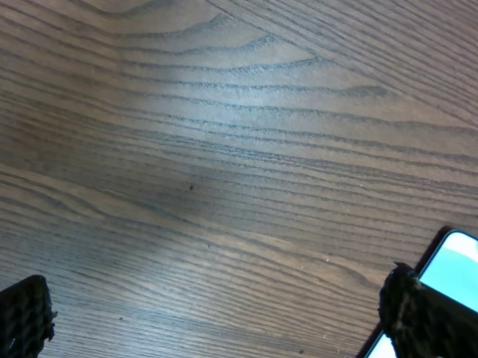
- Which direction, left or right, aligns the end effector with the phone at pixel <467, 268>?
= right
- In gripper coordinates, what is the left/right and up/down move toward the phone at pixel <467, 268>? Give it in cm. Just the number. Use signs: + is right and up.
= 19.7, -9.5
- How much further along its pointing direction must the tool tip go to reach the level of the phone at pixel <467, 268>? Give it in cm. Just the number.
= 11.7
